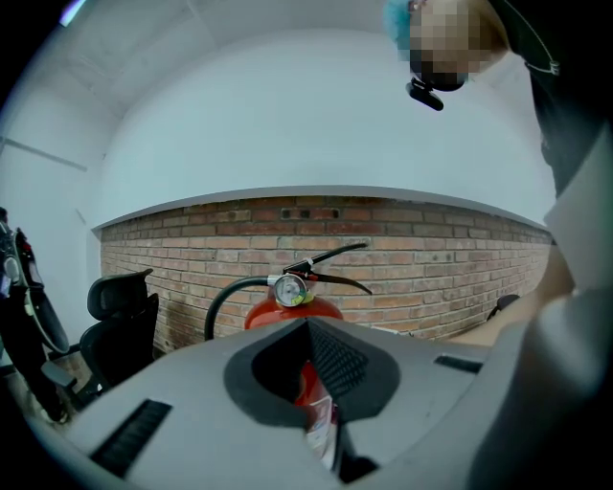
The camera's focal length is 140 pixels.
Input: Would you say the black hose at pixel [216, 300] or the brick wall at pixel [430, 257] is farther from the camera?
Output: The brick wall.
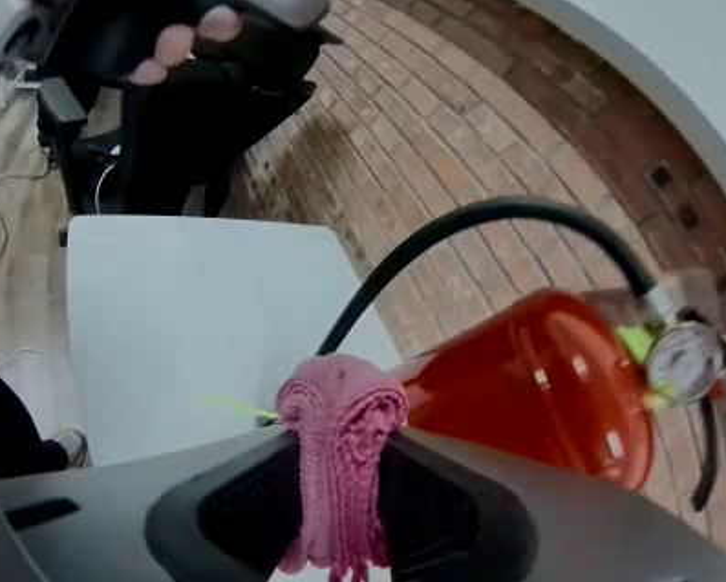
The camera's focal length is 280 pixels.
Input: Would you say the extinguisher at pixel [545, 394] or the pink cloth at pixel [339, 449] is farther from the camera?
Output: The extinguisher.
